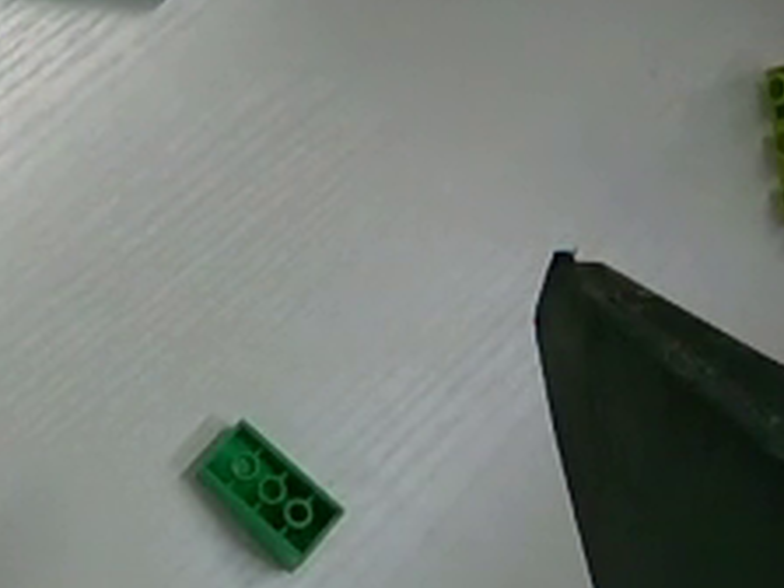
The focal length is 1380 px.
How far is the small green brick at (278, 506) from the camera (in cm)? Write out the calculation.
True size ≈ 3.3 cm
Edges: (212, 449), (317, 541)
Size in the image = √((317 - 212)² + (541 - 449)²) = 140 px
Distance = focal length × true size / size in the image = 1380 × 3.3 / 140 = 32.5 cm
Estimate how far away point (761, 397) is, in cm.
10.0
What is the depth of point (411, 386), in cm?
34.4
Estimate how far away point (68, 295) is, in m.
0.32
